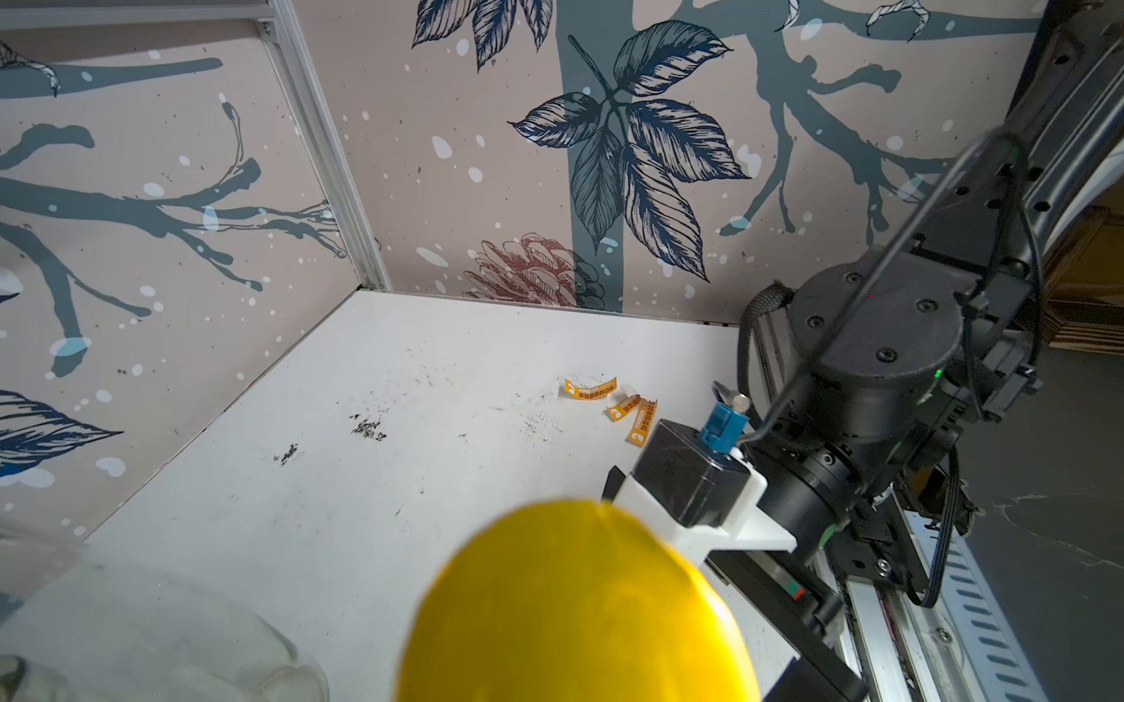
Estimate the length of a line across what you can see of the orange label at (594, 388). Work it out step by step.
Physical size ~ 6.8 cm
Edge pixels: (565, 390), (616, 388)
Size in the image = sqrt((616 - 565)**2 + (390 - 388)**2) = 51 px
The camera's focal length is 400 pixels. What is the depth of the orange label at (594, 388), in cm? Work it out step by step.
Distance from the camera = focal length * physical size / size in the image = 400 * 6.8 / 51 = 53.3 cm
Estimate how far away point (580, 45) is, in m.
0.48
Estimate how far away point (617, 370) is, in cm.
55.6
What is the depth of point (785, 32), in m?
0.43
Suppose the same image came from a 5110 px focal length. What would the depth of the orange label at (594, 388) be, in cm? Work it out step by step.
Distance from the camera = focal length * physical size / size in the image = 5110 * 6.8 / 51 = 681.3 cm
